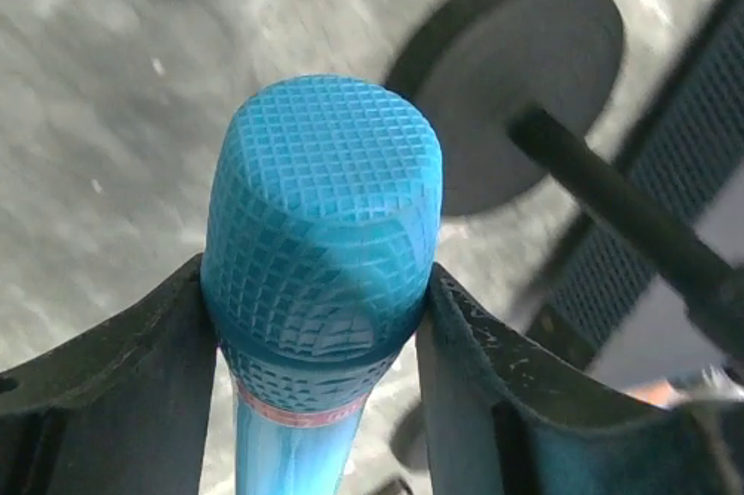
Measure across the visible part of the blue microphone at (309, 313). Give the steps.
Actual size ≈ 3.9 cm
Edge pixels: (205, 300), (415, 328)
Size in the image = √((415 - 205)² + (328 - 300)²) = 212 px
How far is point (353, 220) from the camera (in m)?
0.094
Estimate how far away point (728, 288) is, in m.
0.174
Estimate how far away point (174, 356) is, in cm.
9.7
